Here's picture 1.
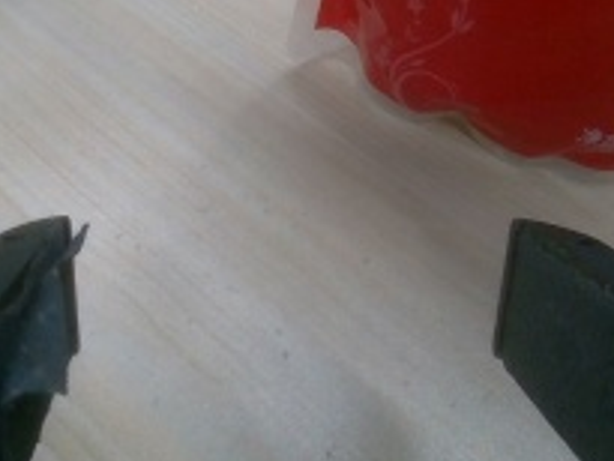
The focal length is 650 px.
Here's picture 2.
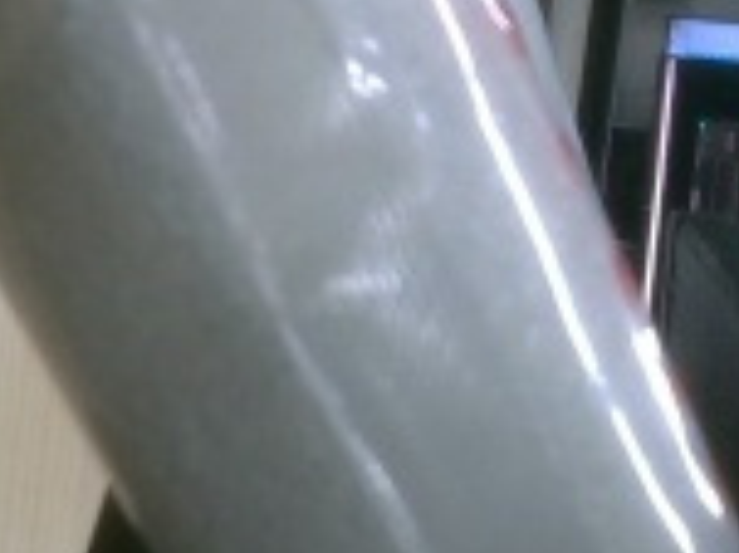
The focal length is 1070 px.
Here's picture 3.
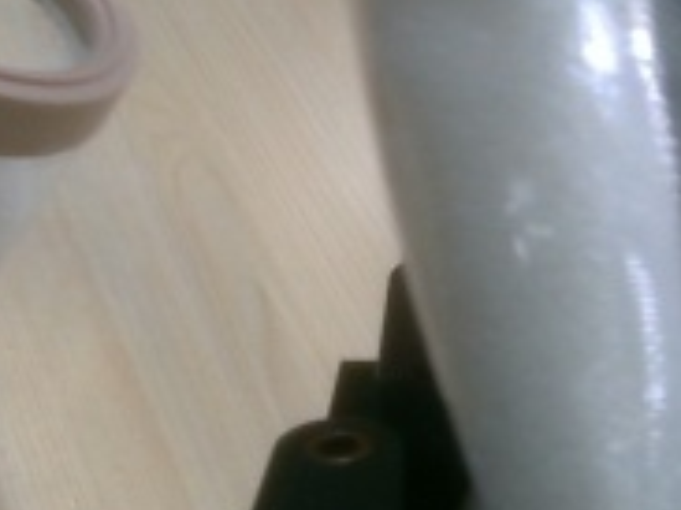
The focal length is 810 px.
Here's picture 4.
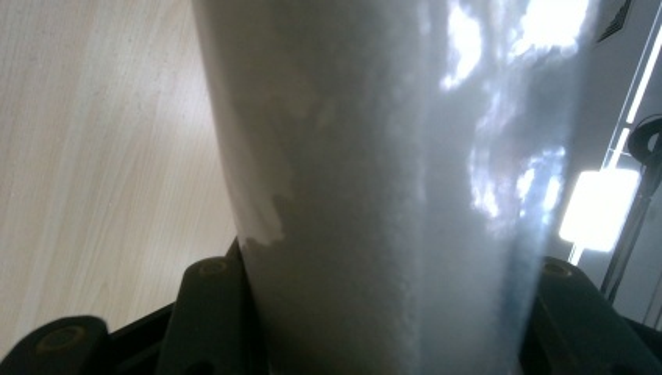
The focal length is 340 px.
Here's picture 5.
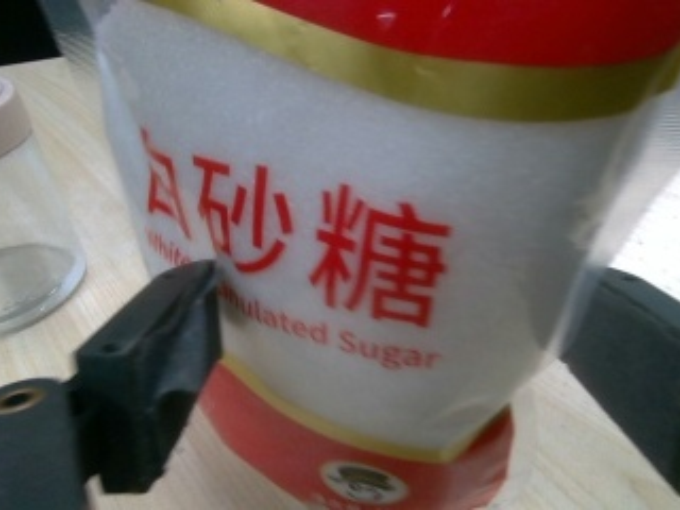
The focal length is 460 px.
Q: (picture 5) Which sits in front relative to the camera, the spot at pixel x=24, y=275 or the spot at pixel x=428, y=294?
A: The spot at pixel x=428, y=294
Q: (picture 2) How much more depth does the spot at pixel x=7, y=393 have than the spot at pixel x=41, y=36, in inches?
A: 11.8 in
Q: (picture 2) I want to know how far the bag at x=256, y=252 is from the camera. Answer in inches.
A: 2.2 in
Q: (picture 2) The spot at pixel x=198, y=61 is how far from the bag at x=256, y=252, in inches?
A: 0.4 in
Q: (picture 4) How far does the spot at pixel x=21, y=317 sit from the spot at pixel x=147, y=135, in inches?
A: 5.2 in
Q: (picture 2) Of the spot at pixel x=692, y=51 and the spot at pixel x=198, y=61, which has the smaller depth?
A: The spot at pixel x=198, y=61
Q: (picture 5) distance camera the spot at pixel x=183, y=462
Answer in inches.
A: 6.3 in
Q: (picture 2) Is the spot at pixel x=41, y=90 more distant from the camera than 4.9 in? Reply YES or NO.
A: NO
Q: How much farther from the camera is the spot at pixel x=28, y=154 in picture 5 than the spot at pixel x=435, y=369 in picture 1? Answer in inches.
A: 2.1 in
